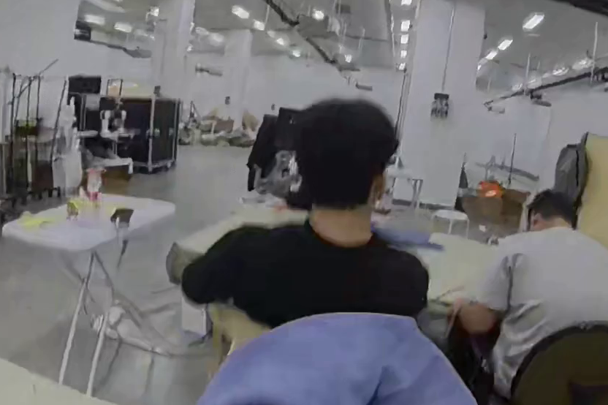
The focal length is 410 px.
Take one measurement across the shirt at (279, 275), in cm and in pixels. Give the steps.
True size ≈ 54.6 cm
Edge pixels: (181, 282), (423, 265)
Size in the image = sqrt((423 - 181)^2 + (282 - 265)^2) = 243 px
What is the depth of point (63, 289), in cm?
225.3
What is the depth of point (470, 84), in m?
5.55
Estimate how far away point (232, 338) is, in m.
0.93
